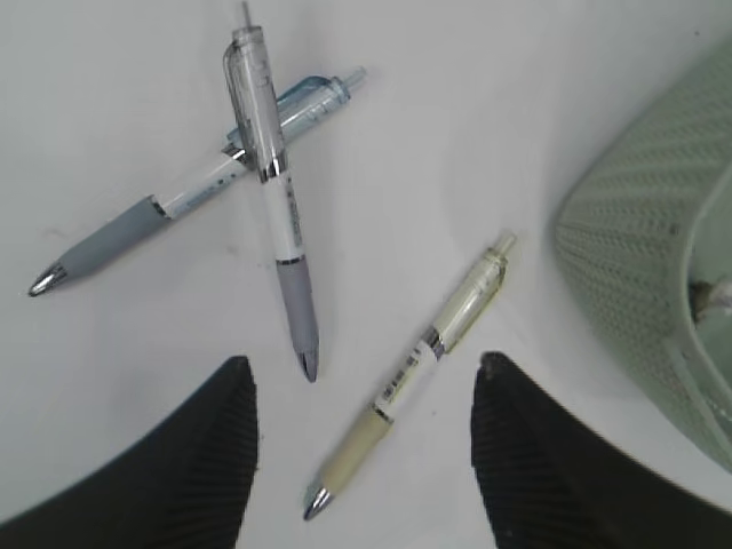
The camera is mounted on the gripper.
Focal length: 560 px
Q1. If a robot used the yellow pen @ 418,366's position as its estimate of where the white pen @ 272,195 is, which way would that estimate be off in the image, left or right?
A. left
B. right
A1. B

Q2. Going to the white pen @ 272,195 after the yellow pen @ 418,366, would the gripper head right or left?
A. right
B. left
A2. B

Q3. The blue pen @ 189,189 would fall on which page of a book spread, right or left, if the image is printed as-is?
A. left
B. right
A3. A

